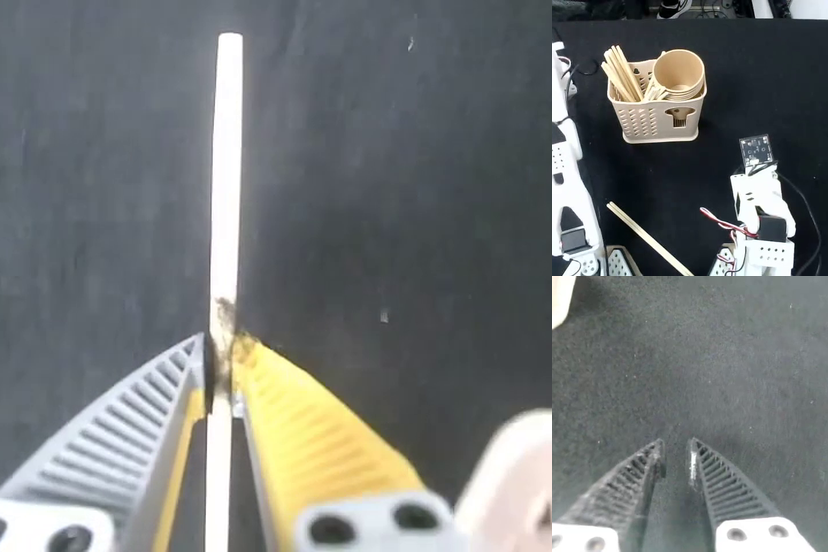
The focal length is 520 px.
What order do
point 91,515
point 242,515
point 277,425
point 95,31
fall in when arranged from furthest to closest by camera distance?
point 242,515
point 95,31
point 277,425
point 91,515

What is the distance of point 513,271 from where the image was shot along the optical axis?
16.5cm

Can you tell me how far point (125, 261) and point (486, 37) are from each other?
119 mm

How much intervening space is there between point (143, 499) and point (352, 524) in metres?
0.032

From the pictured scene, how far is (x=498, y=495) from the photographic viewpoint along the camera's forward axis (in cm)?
18.2

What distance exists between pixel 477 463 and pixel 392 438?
31 mm

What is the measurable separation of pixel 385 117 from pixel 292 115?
26 mm

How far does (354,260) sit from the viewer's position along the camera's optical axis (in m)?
0.160

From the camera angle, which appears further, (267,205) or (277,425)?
(267,205)

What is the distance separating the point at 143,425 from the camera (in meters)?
0.097

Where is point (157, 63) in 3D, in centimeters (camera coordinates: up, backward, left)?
(5.8, -14.0, 3.2)

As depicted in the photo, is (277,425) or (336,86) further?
(336,86)

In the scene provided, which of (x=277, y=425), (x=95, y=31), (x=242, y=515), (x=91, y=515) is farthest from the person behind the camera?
(x=242, y=515)

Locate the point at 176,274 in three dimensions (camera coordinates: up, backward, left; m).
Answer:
(0.001, -0.156, 0.030)

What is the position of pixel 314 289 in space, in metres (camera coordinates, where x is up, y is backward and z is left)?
(-0.004, -0.161, -0.012)

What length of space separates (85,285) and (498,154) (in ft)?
0.416

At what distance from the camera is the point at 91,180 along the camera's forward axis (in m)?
0.147

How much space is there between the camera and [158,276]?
0.156 metres

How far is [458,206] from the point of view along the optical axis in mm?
158

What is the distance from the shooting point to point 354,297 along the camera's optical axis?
16.3 cm

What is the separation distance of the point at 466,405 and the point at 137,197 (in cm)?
12.4

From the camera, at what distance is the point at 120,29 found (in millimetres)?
137
